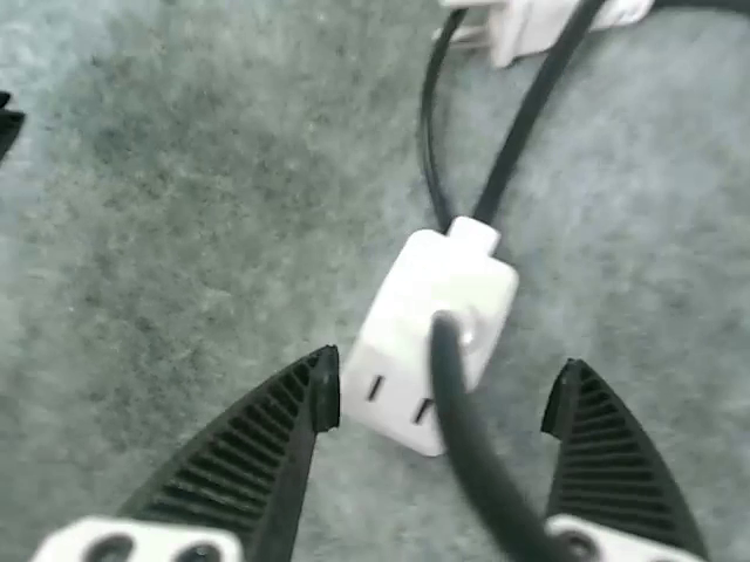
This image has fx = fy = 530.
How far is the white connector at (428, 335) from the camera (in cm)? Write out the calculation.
True size ≈ 5.6 cm
Opposite edges: (382, 433), (482, 224)
Size in the image = √((482 - 382)² + (433 - 224)²) = 232 px
Depth = focal length · true size / size in the image = 530 · 5.6 / 232 = 12.8 cm
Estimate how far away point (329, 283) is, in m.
0.145
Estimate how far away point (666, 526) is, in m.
0.078
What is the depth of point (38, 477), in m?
0.149
